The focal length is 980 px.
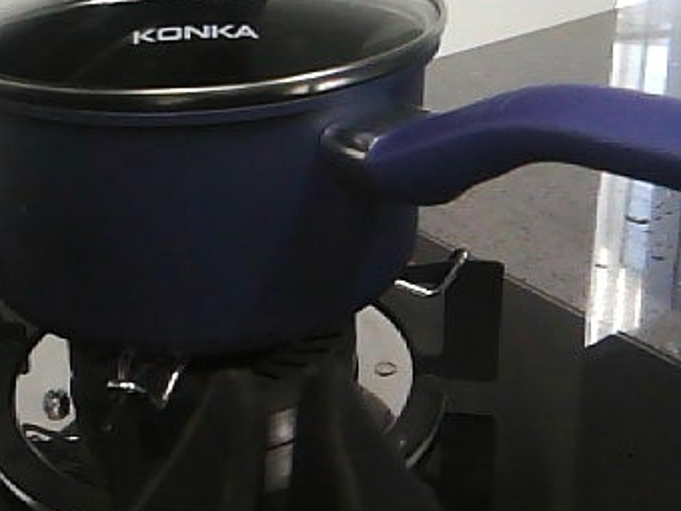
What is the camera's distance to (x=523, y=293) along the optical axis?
45.1 centimetres

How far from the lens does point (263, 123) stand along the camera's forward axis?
26.2cm

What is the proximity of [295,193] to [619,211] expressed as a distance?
11.55 inches

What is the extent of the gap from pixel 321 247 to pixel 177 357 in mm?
56

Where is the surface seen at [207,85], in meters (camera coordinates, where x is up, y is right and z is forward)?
(0.045, -0.035, 0.258)

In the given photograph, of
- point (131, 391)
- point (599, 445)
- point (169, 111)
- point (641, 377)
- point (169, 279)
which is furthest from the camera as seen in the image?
point (641, 377)

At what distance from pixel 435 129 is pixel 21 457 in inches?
7.71

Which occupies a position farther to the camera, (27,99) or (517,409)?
(517,409)

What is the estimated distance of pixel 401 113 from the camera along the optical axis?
27.5 cm

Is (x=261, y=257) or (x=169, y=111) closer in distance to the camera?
(x=169, y=111)

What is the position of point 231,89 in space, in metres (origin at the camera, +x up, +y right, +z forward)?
(0.044, -0.029, 0.257)

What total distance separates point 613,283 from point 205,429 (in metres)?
0.388

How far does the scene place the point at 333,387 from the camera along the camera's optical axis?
0.108 meters

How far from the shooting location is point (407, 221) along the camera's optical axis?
31.1 centimetres

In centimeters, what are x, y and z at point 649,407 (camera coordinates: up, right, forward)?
(-5.5, 11.3, 37.7)

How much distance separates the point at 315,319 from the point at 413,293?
88 millimetres

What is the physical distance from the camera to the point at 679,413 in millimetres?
375

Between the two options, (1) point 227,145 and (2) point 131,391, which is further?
(2) point 131,391

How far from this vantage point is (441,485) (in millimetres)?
341

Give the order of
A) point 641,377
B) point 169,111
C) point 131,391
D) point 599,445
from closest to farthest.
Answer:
point 169,111, point 131,391, point 599,445, point 641,377

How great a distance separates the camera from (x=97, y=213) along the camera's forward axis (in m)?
0.274

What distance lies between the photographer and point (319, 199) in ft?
0.917

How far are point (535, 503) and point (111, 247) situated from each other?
0.531 feet
